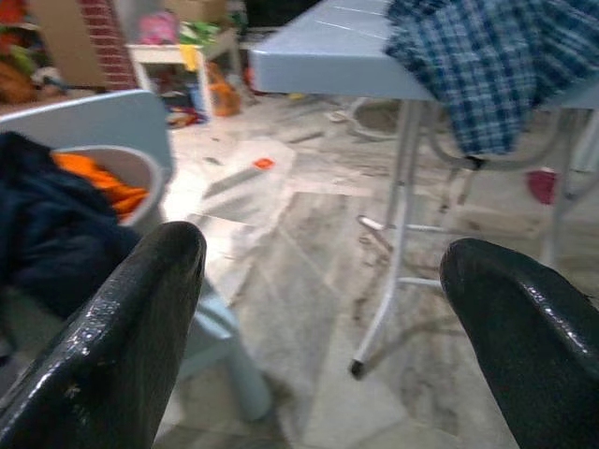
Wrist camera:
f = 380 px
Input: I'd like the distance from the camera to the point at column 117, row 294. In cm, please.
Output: 6.4 centimetres
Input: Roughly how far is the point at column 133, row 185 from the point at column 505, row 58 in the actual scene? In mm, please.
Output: 519 millimetres
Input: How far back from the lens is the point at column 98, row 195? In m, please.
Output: 0.450 metres
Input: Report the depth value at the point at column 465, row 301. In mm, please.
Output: 91 millimetres
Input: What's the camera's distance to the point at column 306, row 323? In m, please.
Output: 1.013 metres
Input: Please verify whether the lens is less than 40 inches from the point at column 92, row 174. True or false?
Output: true
